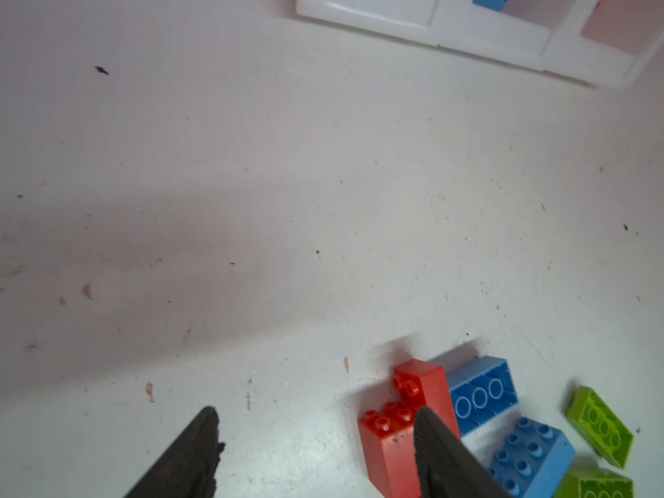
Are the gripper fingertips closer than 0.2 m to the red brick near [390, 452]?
yes
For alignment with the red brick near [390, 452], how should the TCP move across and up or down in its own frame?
right: 0.046 m, down: 0.091 m
